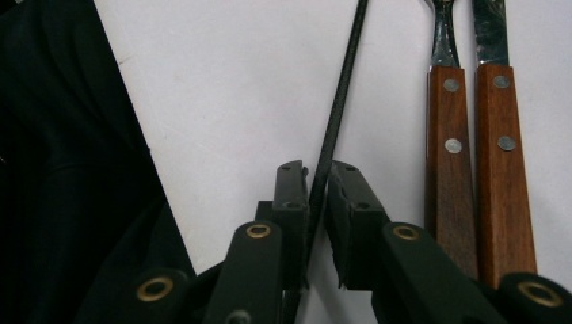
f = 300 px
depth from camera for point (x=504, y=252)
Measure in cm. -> 9.2cm.
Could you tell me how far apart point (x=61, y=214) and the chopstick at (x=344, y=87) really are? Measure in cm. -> 18.6cm.
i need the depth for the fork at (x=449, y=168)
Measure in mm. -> 104mm.
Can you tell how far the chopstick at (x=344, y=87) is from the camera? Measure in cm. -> 12.8cm.
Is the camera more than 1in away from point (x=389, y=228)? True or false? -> True.
